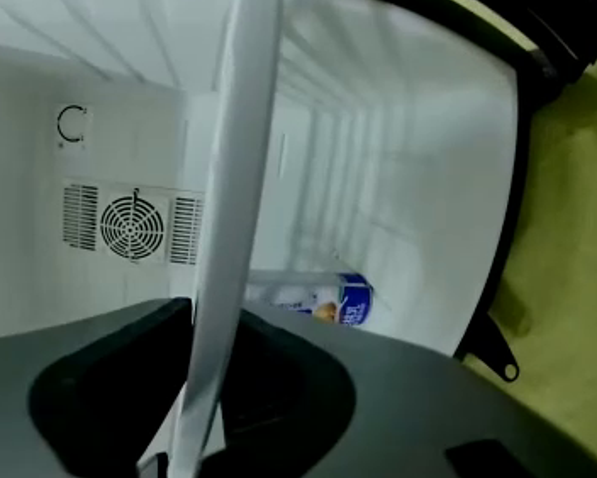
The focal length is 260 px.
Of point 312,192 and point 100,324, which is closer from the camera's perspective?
point 100,324

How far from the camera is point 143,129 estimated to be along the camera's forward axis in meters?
0.231

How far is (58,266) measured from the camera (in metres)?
0.251

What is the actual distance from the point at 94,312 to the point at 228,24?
391mm

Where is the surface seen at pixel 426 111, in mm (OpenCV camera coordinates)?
(109, -94, 196)

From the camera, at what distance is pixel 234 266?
0.073 metres

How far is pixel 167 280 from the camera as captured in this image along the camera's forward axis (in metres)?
0.310

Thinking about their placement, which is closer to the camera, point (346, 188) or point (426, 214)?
point (426, 214)

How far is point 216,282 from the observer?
0.073 metres

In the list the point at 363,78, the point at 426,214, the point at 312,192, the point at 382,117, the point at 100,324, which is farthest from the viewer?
the point at 312,192

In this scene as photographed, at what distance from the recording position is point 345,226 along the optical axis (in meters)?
0.308

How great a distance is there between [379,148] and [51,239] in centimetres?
40.8

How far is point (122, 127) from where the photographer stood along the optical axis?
22.1cm

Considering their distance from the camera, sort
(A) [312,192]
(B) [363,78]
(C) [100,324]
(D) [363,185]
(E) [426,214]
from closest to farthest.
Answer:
1. (C) [100,324]
2. (B) [363,78]
3. (E) [426,214]
4. (D) [363,185]
5. (A) [312,192]

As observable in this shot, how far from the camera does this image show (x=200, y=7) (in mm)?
79

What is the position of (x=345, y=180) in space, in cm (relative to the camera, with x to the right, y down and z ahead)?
(5.5, -6.5, 30.5)

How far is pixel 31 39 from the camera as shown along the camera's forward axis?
67mm

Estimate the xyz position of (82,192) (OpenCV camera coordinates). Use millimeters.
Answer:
(-255, -44, 230)

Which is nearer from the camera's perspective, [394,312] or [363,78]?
[363,78]

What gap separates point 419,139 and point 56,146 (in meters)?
0.385

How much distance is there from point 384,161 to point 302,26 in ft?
0.546

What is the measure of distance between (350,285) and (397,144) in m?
0.134

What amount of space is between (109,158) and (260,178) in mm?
271
